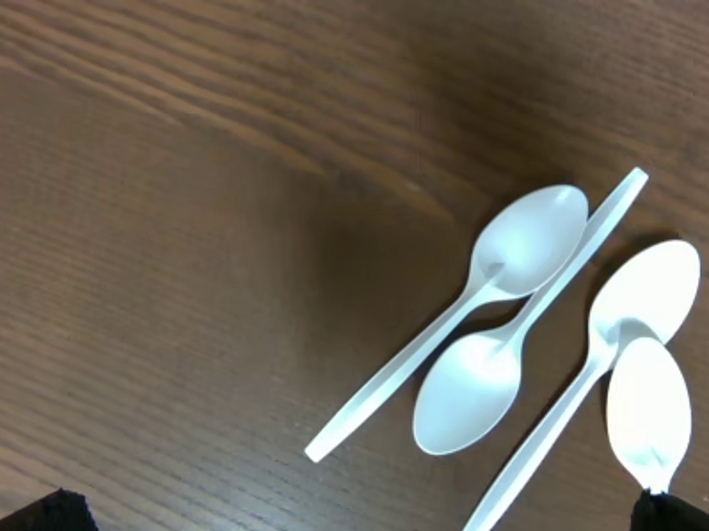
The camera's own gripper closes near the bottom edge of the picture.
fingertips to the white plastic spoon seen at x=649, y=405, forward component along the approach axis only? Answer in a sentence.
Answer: Looking down the gripper's axis, the fingertips are behind the white plastic spoon seen at x=649, y=405 by 139 mm.
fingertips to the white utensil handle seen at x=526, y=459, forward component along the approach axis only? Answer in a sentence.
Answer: Looking down the gripper's axis, the fingertips are behind the white utensil handle seen at x=526, y=459 by 132 mm.
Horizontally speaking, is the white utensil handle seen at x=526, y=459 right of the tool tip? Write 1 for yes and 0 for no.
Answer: 1
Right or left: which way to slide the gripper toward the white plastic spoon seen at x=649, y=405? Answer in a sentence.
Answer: To bring the tool in line with the white plastic spoon seen at x=649, y=405, nudge it right.
